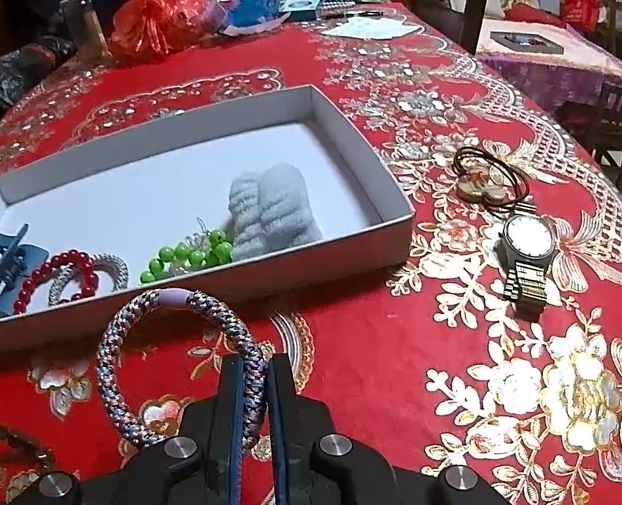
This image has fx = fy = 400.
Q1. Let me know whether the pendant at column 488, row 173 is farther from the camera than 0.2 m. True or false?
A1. true

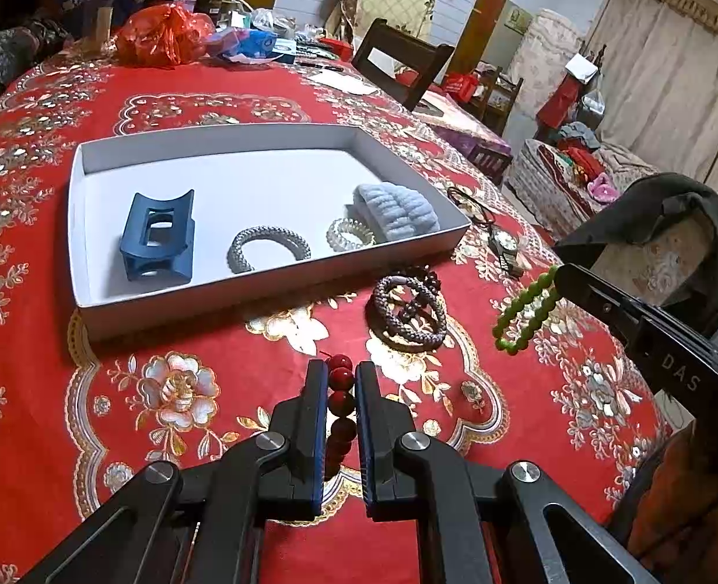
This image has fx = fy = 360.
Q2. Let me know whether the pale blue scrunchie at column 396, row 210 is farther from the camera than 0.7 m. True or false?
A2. false

